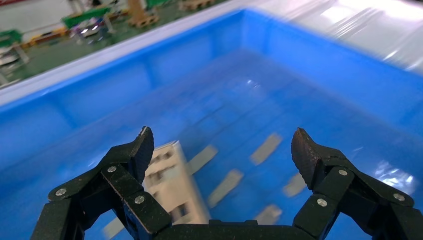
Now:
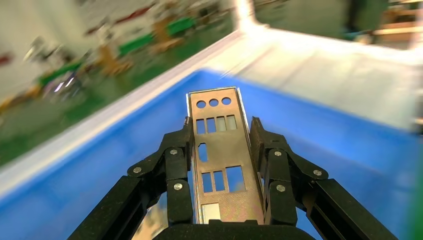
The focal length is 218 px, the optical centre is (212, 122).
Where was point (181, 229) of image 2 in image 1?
on the gripper
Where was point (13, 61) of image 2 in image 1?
out of view
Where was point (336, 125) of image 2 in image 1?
[406, 87]
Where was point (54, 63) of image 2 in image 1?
[83, 4]
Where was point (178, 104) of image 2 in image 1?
[212, 42]
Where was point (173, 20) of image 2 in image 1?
out of view
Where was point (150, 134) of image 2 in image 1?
[177, 68]
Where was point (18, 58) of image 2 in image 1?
out of view
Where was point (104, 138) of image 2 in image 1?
[127, 58]
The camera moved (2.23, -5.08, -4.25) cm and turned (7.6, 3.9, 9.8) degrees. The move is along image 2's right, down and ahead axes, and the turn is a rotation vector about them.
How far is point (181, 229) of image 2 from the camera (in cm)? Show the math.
Match in image 1: it moves with the camera, so can't triangulate
Estimated depth ≈ 7.0 cm
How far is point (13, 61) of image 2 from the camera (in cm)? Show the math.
Match in image 1: out of view, so can't triangulate
Estimated depth ≈ 246.6 cm
